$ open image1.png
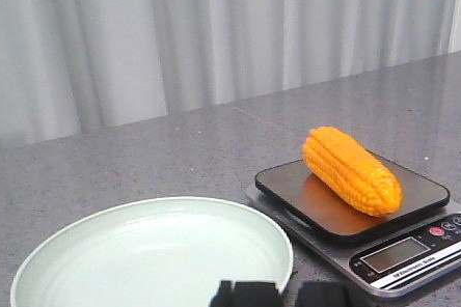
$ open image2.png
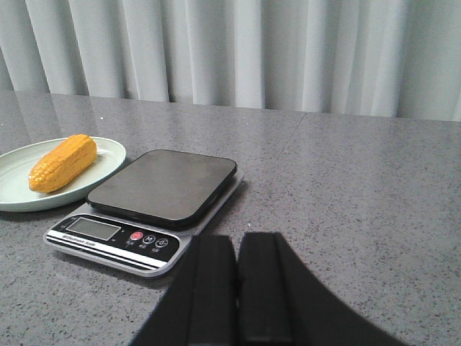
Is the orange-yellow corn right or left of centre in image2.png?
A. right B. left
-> B
